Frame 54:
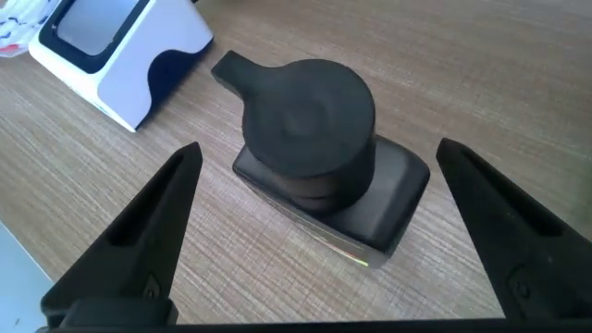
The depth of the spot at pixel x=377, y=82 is 23.2cm.
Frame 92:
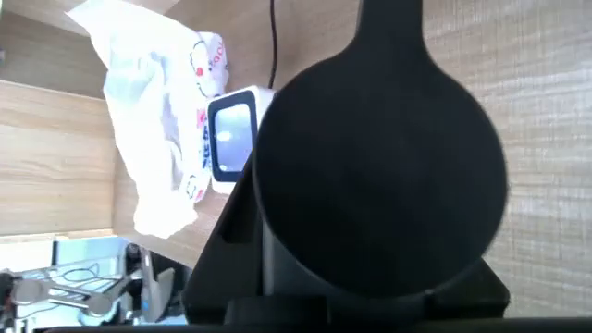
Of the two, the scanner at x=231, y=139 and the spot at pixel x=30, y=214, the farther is the spot at pixel x=30, y=214.
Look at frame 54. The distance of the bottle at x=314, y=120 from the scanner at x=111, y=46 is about 20.6cm.
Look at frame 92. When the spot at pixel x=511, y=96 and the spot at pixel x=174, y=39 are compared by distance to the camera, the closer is the spot at pixel x=511, y=96.
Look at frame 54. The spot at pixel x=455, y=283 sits 17.1cm from the camera.
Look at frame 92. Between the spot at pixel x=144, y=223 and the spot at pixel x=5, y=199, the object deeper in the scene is the spot at pixel x=5, y=199.
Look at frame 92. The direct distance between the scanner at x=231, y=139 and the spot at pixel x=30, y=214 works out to 62.5cm.
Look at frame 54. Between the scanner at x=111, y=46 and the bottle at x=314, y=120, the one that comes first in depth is the bottle.
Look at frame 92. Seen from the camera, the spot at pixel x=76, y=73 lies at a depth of 69.3cm.
